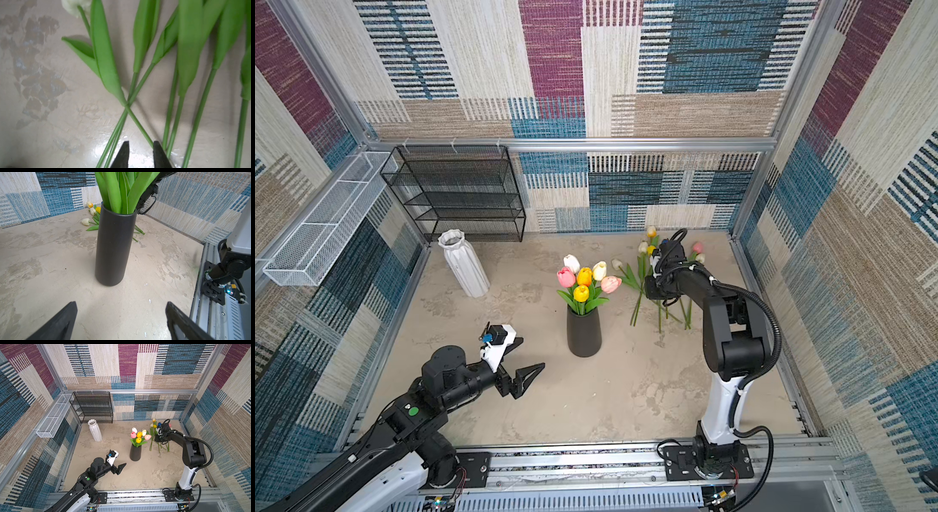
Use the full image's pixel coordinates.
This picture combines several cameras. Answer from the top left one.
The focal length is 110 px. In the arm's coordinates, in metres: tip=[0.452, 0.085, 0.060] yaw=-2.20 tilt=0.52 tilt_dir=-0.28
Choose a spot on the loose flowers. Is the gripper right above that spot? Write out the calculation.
Loose flowers: pixel (106, 60)
Spot straight below the gripper: (146, 132)
Gap right in the picture ≈ -0.040 m
Gap up in the picture ≈ 0.079 m
Picture right, in the arm's axes = (cos(yaw), sin(yaw)) = (cos(-2.20), sin(-2.20)) = (-0.589, -0.808)
Picture up, in the arm's axes = (-sin(yaw), cos(yaw)) = (0.808, -0.589)
Move = gap right · picture right + gap up · picture up = -0.040 · (-0.589, -0.808) + 0.079 · (0.808, -0.589) = (0.087, -0.014) m
New position = tip + move = (0.452, 0.085) + (0.087, -0.014) = (0.539, 0.071) m
Distance to move = √(0.087² + (-0.014)²) = 0.088 m
Lined up (within 0.02 m)? 0.088 ≥ 0.02, so no
